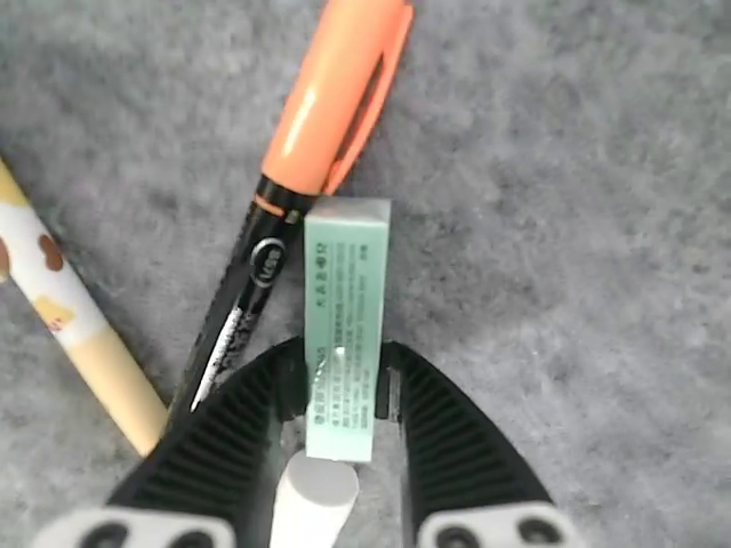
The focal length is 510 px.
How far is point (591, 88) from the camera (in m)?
0.102
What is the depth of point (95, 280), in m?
0.122
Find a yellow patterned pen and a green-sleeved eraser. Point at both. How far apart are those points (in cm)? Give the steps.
Yellow patterned pen: at (69, 331), depth ≈ 12.1 cm
Green-sleeved eraser: at (344, 287), depth ≈ 10.9 cm
Offset across the image ≈ 6.6 cm
Depth offset = 12.1 − 10.9 = 1.2 cm
Total distance = √(offset across the image² + depth offset²) = √(6.6² + 1.2²) = 6.7 cm
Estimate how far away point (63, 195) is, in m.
0.115
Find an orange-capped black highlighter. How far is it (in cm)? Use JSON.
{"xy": [337, 86], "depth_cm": 9.6}
